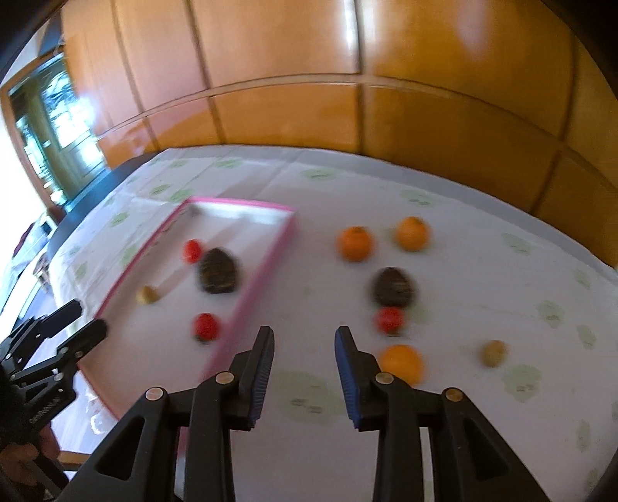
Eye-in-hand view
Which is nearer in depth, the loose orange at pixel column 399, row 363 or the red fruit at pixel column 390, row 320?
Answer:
the loose orange
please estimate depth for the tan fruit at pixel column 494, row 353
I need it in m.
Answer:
roughly 0.161 meters
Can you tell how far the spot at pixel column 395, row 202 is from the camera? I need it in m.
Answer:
roughly 0.320 meters
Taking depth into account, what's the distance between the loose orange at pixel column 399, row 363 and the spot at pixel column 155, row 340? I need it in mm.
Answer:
roughly 244 millimeters
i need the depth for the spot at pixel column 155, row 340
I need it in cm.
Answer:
roughly 21.7 centimeters
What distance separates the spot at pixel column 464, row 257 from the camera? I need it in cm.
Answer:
roughly 24.9 centimeters
